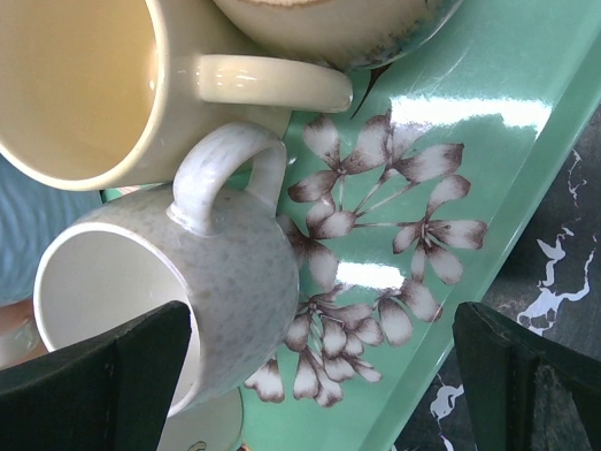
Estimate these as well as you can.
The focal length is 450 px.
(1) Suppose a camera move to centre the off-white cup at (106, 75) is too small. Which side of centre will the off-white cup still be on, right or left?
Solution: left
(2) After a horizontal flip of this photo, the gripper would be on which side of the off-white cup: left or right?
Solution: left
